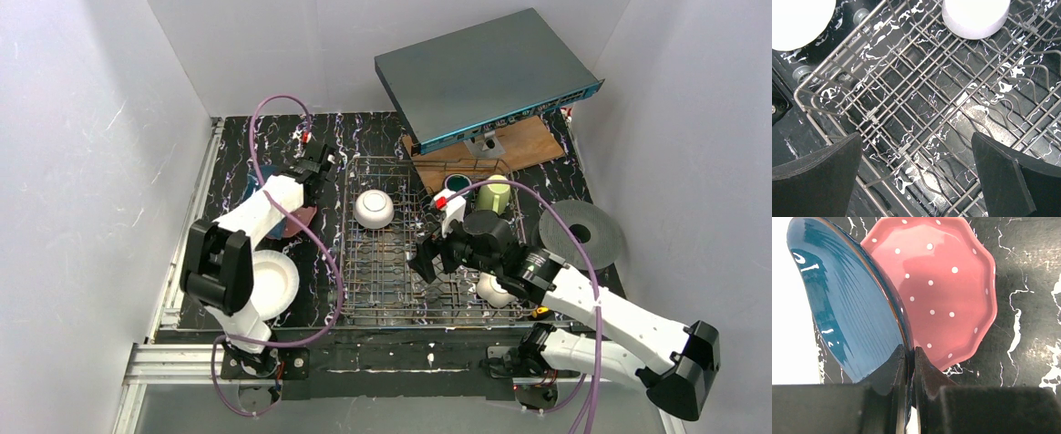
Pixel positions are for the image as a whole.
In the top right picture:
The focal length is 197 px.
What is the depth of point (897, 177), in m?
0.324
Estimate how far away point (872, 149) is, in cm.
34.1
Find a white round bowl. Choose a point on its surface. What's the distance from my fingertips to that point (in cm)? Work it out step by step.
Where the fingertips would meet: pixel (917, 135), depth ~ 14.9 cm
White round bowl: pixel (976, 16), depth ~ 28.7 cm
Ahead = object depth - fingertip depth = 28.7 - 14.9 = 13.8 cm
Right of the fingertips ~ 8.4 cm
Down from the fingertips ~ -15.8 cm
Total distance = sqrt(ahead**2 + right**2 + down**2) = sqrt(13.8**2 + 8.4**2 + (-15.8)**2) = 22.6 cm
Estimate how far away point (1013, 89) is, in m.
0.311
